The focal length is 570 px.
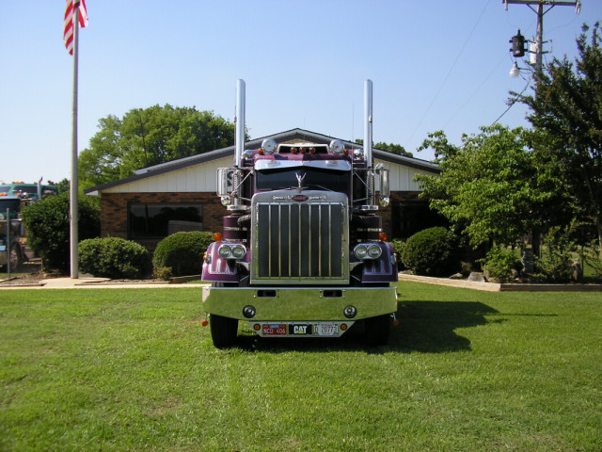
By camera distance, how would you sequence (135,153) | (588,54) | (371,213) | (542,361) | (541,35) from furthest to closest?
(135,153), (541,35), (588,54), (371,213), (542,361)

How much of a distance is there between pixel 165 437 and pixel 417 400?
224 centimetres

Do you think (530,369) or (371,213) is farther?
(371,213)

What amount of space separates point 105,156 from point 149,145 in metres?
4.45

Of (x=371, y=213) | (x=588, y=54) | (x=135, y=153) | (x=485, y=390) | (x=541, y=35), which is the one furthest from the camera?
(x=135, y=153)

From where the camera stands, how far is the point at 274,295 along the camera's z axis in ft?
23.0

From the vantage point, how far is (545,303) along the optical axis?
11281 mm

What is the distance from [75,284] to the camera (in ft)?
46.8

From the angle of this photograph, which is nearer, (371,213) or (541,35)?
(371,213)

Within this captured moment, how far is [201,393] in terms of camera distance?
17.1 feet

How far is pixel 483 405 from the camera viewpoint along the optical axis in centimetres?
499

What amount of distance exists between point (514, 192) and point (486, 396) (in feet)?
33.6

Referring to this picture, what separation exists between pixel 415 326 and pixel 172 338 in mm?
3651

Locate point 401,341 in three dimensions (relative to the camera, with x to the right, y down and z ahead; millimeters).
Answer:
(1346, 1548, 7637)

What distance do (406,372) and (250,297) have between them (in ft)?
6.88

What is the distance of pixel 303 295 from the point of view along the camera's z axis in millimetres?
6949

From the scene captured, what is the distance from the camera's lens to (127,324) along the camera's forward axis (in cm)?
842

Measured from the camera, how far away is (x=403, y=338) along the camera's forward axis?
25.7 ft

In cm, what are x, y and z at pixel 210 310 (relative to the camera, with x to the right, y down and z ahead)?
(-111, 103, 696)

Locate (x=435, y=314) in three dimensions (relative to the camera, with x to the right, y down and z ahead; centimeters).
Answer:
(231, 153, 980)

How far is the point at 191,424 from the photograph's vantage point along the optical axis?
446 centimetres

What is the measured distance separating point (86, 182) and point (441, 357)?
5090cm

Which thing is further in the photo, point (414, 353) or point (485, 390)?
point (414, 353)
